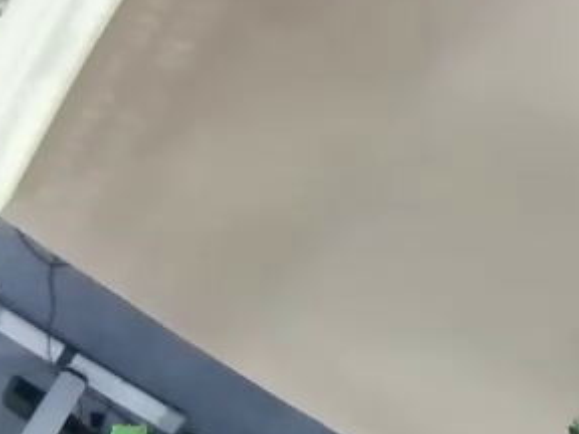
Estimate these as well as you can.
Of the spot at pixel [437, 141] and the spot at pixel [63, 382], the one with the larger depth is the spot at pixel [63, 382].
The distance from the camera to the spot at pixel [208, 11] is 34.7 centimeters.
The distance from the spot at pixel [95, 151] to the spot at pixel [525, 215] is 23.1 centimeters.
